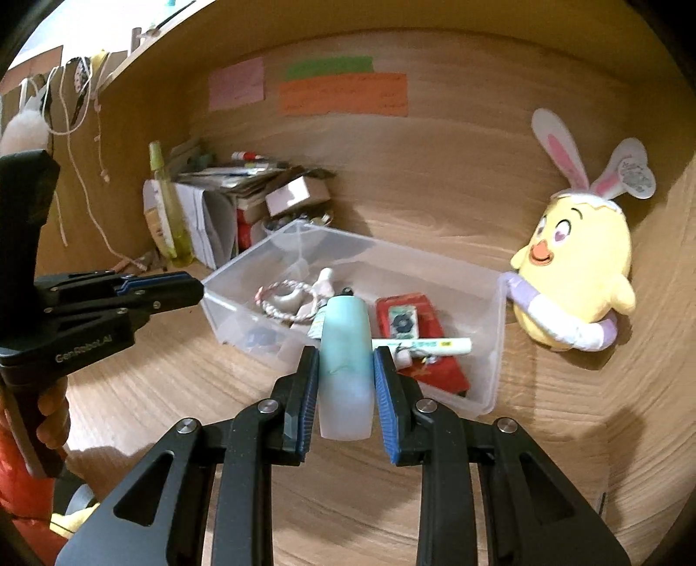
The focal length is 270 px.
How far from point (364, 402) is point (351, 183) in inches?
13.90

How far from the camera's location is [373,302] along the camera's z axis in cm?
32.4

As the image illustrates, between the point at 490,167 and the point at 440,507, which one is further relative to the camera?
the point at 490,167

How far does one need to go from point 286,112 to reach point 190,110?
26.5cm

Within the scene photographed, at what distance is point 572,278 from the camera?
0.181 meters

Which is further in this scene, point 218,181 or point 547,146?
point 218,181

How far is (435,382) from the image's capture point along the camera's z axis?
0.196 metres

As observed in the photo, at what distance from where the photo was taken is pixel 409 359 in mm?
202

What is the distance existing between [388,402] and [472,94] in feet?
1.169

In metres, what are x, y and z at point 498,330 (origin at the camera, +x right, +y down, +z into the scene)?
(0.118, 0.031, 0.179)

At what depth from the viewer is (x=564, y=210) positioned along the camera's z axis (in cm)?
19.4

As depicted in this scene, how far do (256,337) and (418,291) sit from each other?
0.184m

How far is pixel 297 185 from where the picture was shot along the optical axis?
0.352m

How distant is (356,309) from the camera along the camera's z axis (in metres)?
0.135

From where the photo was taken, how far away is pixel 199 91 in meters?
0.380

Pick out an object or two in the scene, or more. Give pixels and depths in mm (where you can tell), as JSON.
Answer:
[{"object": "white pen", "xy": [426, 345], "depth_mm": 214}, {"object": "red packet", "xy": [407, 327], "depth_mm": 234}, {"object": "yellow chick plush", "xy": [574, 279], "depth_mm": 179}, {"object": "pale blue tube", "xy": [346, 366], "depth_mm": 111}, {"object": "clear plastic bin", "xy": [496, 348]}]

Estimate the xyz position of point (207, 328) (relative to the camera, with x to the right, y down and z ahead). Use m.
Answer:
(-0.162, 0.046, 0.290)

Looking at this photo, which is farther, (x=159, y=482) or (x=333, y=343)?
(x=333, y=343)
